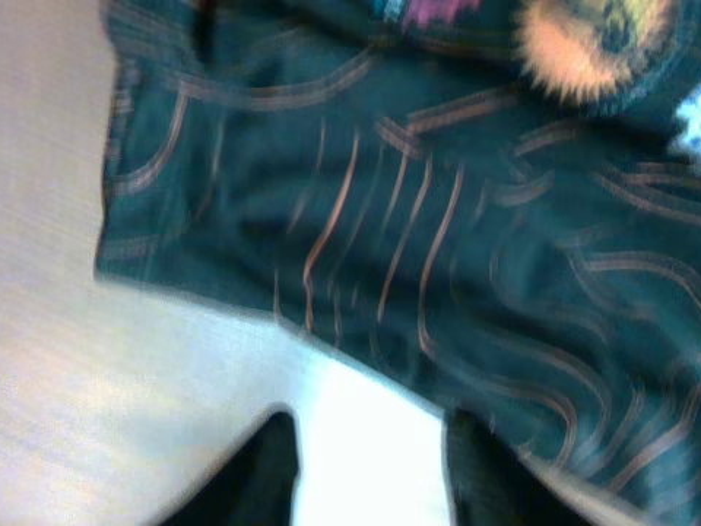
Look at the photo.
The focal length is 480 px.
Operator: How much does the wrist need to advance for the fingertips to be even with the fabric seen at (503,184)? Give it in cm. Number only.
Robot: 7.7
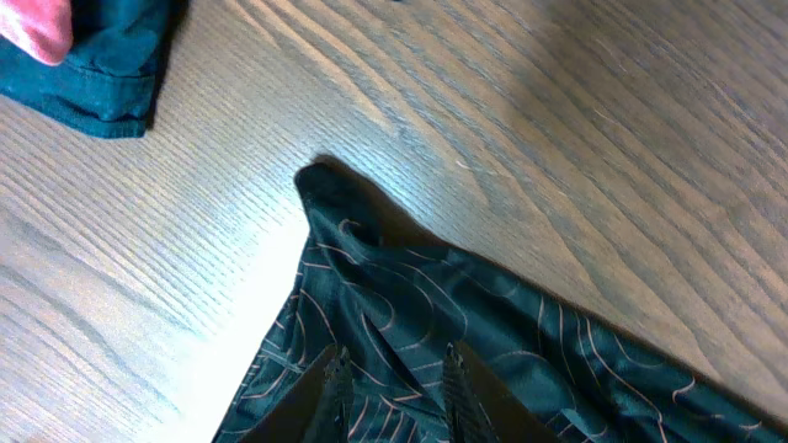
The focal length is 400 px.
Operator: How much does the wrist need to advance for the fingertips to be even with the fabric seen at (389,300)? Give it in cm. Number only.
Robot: 10.3
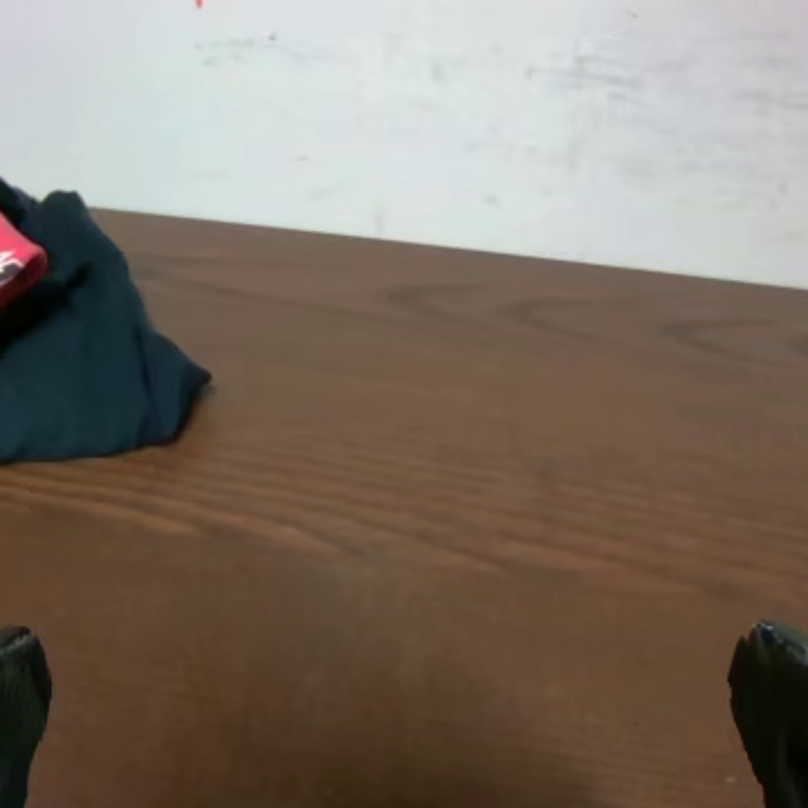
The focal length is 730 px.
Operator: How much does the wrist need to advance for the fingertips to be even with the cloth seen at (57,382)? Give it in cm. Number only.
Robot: 25.0
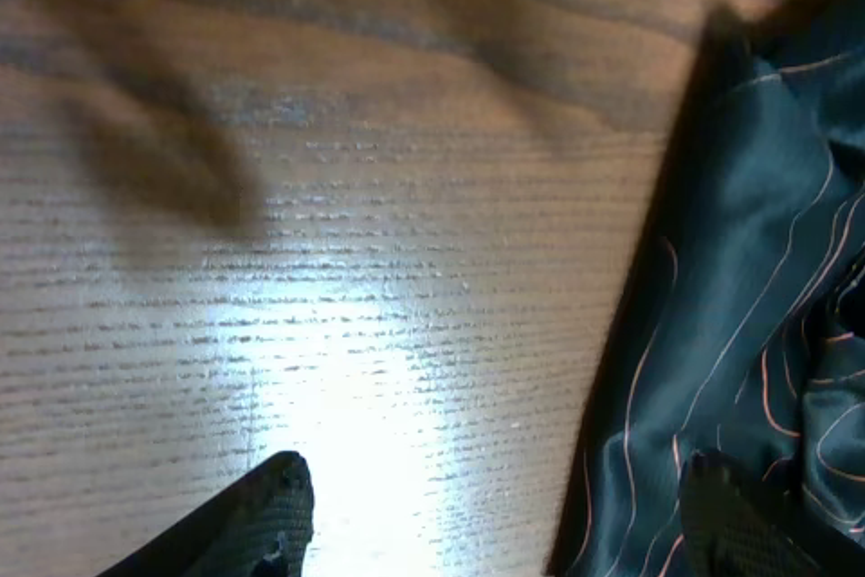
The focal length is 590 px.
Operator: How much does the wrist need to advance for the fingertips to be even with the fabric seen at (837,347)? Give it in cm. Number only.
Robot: 9.4
